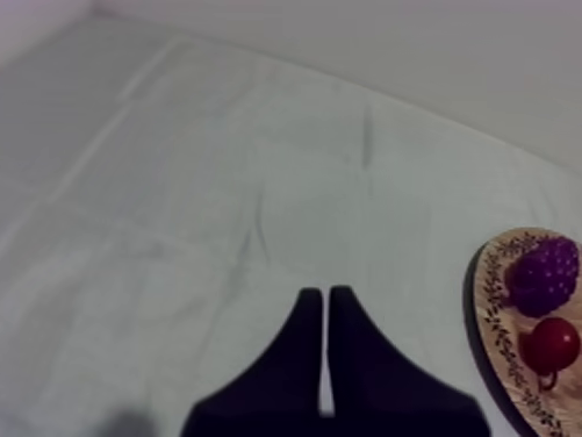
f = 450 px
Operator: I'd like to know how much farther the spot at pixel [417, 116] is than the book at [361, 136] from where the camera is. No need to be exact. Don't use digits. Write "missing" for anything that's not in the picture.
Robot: missing
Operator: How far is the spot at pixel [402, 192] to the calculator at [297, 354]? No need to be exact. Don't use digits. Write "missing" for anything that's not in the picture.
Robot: missing
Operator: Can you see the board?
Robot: yes
